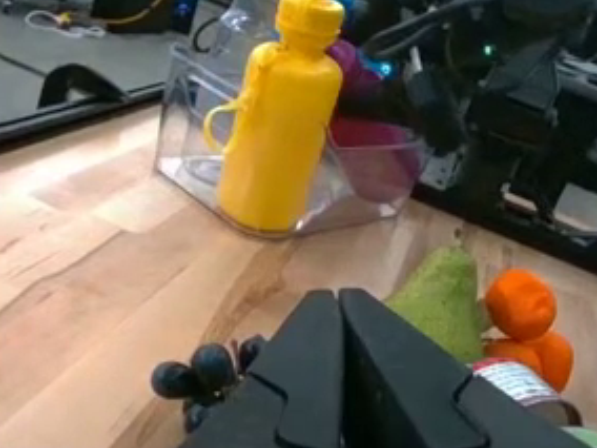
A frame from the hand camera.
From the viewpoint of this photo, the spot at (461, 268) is 38.4 cm away.
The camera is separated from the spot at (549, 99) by 67.8 cm.
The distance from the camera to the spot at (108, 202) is 49.6 cm.
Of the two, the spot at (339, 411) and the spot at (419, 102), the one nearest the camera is the spot at (339, 411).
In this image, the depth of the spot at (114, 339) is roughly 36.2 cm.
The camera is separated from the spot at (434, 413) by 6.8 cm.
